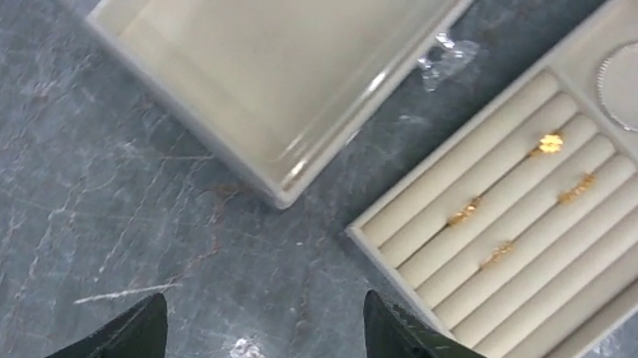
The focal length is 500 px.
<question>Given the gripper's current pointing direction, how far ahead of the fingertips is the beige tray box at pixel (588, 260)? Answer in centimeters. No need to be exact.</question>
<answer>9 centimeters</answer>
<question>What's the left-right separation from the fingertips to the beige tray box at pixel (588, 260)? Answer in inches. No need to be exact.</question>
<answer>7 inches right</answer>
